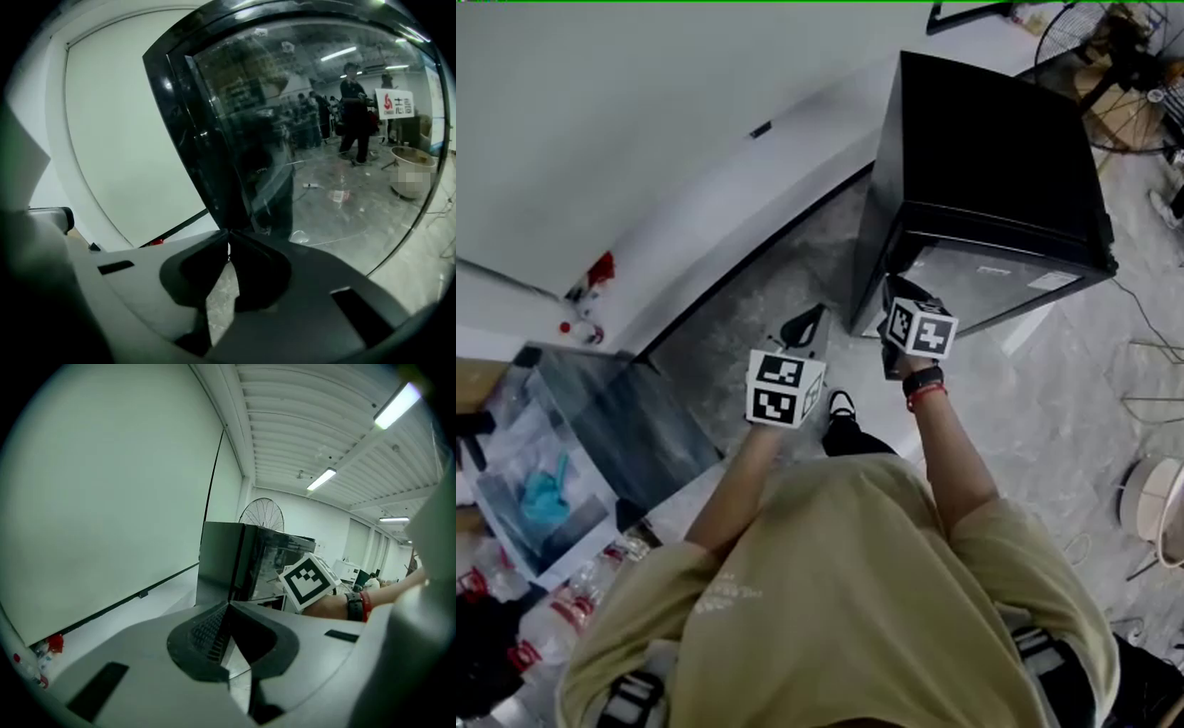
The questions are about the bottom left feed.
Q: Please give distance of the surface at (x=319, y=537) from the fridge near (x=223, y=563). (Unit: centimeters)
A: 436.4 cm
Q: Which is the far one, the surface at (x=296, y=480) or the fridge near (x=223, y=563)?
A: the surface at (x=296, y=480)
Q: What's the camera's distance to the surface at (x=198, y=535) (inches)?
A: 51.4 in
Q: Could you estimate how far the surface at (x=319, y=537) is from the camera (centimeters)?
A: 313.1 cm
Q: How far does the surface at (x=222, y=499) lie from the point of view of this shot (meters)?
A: 1.740 m
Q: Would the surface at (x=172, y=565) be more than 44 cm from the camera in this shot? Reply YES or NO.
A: YES
